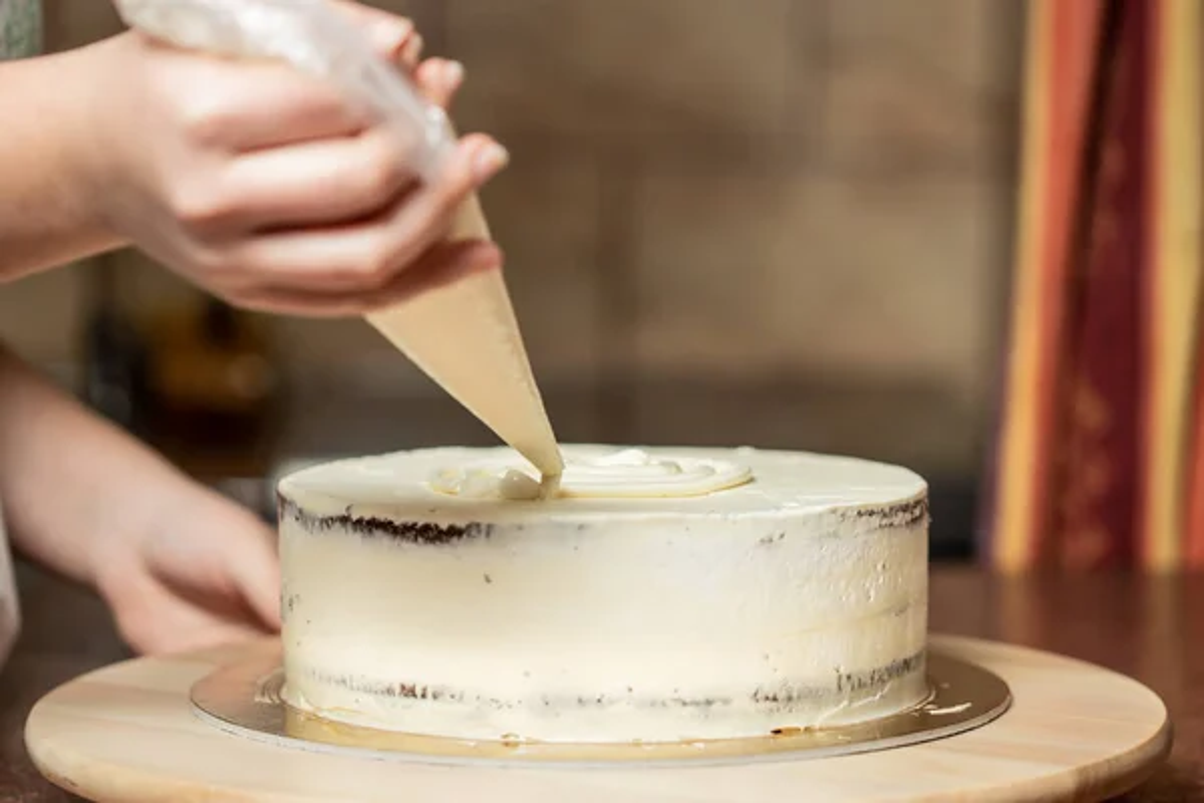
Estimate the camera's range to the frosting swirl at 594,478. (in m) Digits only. 0.901
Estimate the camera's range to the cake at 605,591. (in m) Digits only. 0.846
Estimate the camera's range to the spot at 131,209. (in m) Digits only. 0.707
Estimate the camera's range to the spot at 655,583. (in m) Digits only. 0.844
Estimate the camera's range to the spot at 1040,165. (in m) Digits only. 1.323
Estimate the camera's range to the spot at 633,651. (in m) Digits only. 0.846
